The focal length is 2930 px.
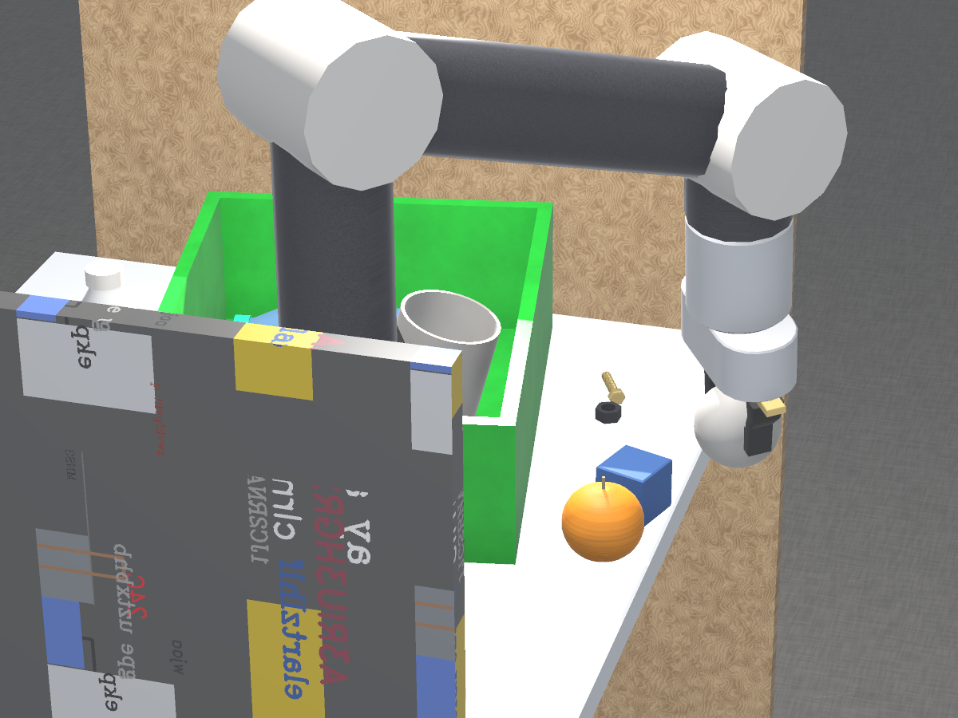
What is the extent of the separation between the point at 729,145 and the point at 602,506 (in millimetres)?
387

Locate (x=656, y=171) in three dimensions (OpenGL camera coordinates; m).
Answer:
(0.117, 0.123, -1.925)

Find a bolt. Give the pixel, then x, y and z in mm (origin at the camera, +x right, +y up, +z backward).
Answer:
(612, 388), at (112, -25, -2454)

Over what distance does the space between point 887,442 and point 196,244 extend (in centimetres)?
143.0

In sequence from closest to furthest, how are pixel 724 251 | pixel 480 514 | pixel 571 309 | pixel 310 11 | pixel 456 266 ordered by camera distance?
pixel 310 11, pixel 724 251, pixel 480 514, pixel 456 266, pixel 571 309

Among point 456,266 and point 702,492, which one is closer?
point 456,266

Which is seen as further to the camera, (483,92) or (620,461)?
(620,461)

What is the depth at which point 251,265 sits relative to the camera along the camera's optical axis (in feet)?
8.411

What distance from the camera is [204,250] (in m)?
2.473

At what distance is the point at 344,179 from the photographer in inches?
69.56

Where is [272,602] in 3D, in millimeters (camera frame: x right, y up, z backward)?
(-118, -139, -1671)

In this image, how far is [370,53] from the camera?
5.714 feet

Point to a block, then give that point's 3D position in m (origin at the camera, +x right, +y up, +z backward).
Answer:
(640, 478), at (0.124, -0.092, -2.254)

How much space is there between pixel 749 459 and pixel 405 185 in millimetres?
713

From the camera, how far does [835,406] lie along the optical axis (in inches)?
147.27

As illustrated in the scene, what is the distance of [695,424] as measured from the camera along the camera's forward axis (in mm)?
2112

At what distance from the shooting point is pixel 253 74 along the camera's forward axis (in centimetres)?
177.9

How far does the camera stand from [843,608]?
3316mm

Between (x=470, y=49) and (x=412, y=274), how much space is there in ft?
2.420
